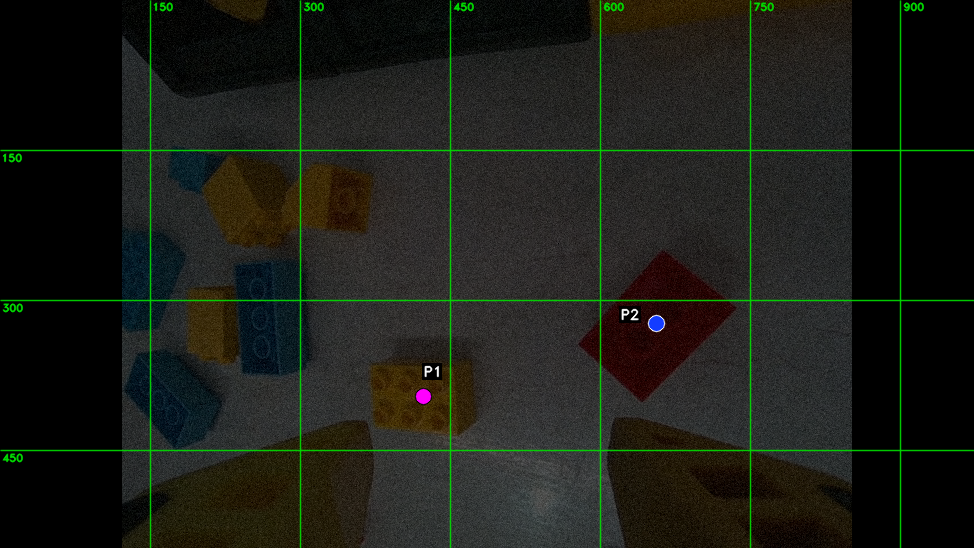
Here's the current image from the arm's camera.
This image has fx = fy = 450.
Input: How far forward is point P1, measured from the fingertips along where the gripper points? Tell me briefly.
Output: Point P1 is 9.5 centimetres ahead.
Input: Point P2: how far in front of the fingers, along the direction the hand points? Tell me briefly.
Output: Approximately 7.2 centimetres.
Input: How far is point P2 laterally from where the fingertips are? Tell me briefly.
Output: Around 6.2 centimetres right.
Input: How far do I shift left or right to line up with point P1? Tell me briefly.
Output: 2.9 centimetres left to line up with point P1.
